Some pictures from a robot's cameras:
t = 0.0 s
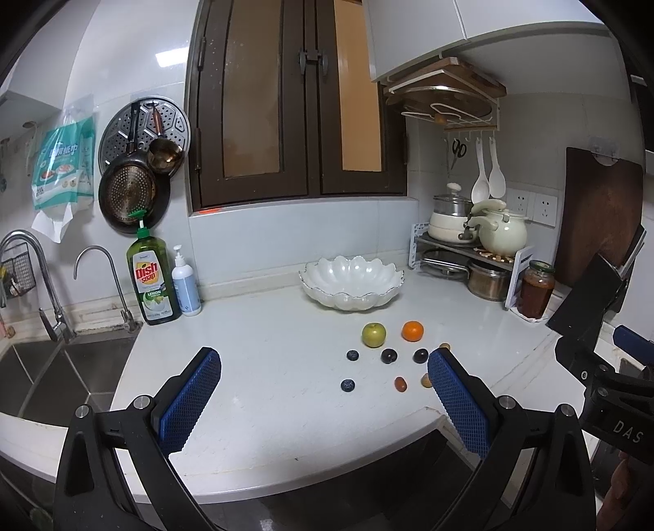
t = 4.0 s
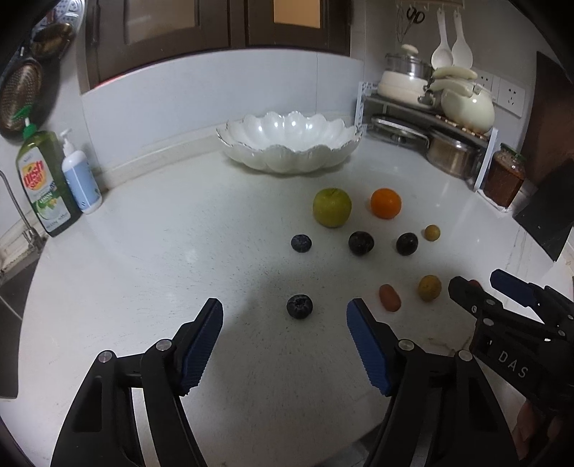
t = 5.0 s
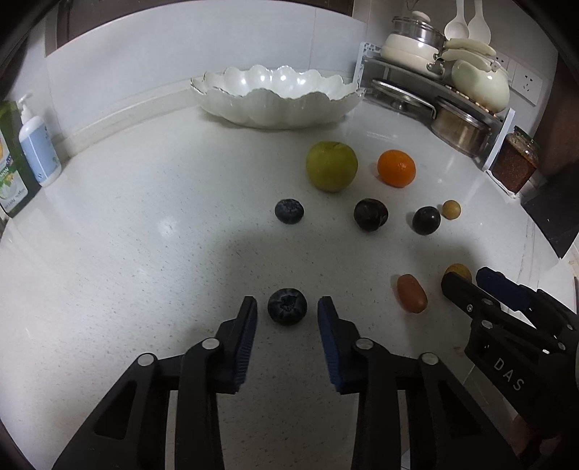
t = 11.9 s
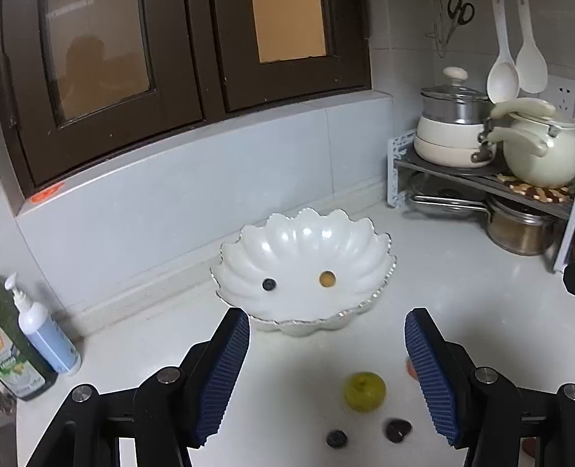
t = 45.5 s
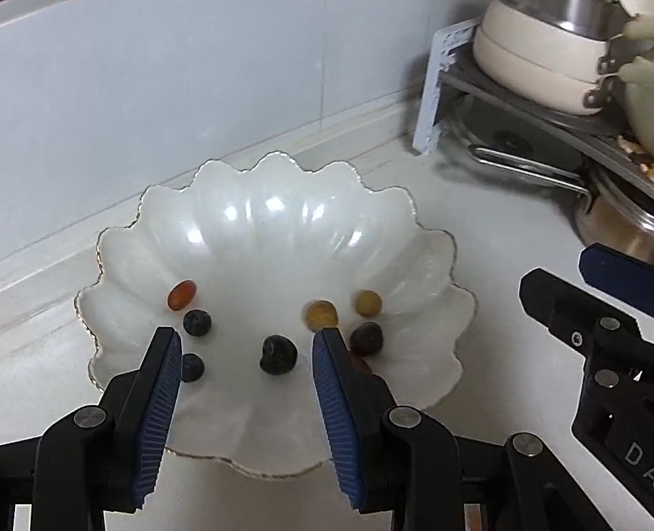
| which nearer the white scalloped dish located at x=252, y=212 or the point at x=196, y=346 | the point at x=196, y=346 |
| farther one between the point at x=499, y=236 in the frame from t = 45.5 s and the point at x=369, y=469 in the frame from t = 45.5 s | the point at x=499, y=236 in the frame from t = 45.5 s |
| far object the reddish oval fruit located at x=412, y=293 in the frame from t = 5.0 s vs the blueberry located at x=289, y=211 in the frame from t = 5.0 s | the blueberry |
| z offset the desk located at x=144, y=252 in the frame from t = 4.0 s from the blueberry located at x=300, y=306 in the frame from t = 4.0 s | 64 millimeters |
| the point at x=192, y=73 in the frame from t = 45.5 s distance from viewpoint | 305 millimeters |
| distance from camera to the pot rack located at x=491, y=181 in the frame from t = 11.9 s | 479 millimeters |
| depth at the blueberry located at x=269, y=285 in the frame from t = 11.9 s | 516 millimeters |
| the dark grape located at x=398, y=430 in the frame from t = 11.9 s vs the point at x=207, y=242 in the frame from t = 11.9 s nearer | the dark grape located at x=398, y=430 in the frame from t = 11.9 s |
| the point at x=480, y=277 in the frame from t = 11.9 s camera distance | 462 millimeters |
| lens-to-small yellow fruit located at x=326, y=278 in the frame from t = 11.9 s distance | 495 millimeters |
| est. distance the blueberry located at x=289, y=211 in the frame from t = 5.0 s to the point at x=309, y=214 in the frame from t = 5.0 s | 24 millimeters |
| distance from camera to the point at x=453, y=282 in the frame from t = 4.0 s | 127 millimeters |
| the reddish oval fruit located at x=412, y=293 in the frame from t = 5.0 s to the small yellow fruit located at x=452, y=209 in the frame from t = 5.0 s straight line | 132 millimeters |
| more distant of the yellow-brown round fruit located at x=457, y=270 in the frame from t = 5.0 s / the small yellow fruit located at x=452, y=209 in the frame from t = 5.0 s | the small yellow fruit |
